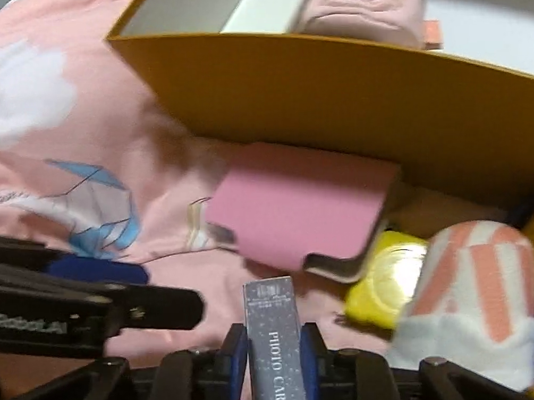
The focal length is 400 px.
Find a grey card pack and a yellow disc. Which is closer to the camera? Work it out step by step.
Grey card pack: at (279, 360), depth ≈ 13.1 cm
Yellow disc: at (388, 291), depth ≈ 19.2 cm
Comparison: 13.1 < 19.2
Closer to the camera: grey card pack
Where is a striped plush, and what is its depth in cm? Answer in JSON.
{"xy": [468, 301], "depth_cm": 13.1}
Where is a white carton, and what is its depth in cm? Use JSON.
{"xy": [266, 9], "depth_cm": 28.5}
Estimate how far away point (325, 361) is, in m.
0.103
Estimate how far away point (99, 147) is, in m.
0.252
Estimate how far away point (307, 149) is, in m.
0.234
